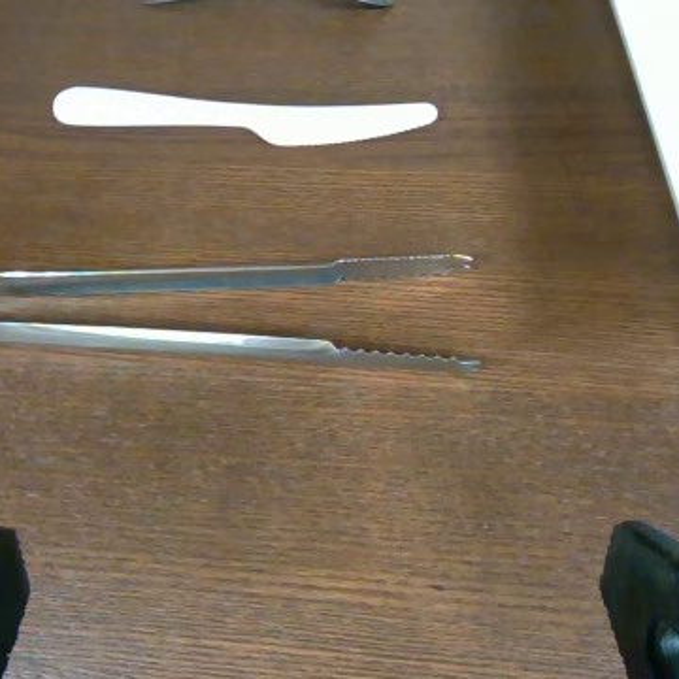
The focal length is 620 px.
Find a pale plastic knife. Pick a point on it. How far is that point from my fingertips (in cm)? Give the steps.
Where the fingertips would meet: at (313, 557), depth ≈ 9.5 cm
Pale plastic knife: at (93, 106), depth ≈ 28.6 cm
Forward = object depth − fingertip depth = 28.6 − 9.5 = 19.1 cm
Right of the fingertips ≈ -10.5 cm
Down from the fingertips ≈ -14.4 cm
Total distance = √(forward² + right² + down²) = √(19.1² + (-10.5)² + (-14.4)²) = 26.1 cm
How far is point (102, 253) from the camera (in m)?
0.247
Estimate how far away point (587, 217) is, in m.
0.230
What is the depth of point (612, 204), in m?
0.232
